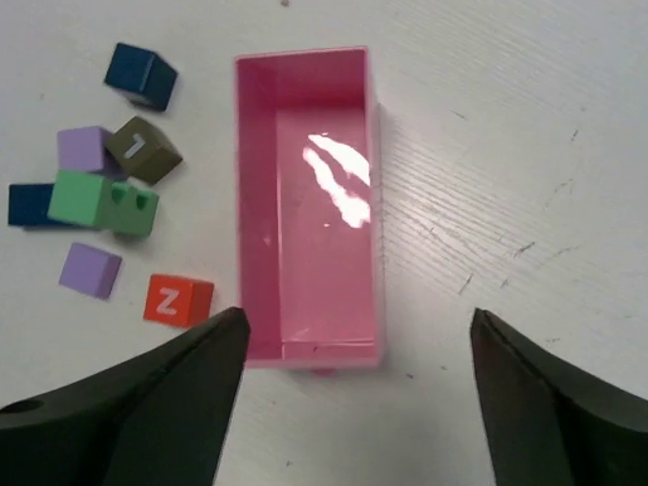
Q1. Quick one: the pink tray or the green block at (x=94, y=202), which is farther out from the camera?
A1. The pink tray is the farther one.

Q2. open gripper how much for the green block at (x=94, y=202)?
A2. Around 0.029 metres, I'd say.

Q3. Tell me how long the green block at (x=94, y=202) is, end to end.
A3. It measures roughly 0.062 metres.

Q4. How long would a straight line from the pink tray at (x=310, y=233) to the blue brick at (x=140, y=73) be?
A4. Looks like 0.149 metres.

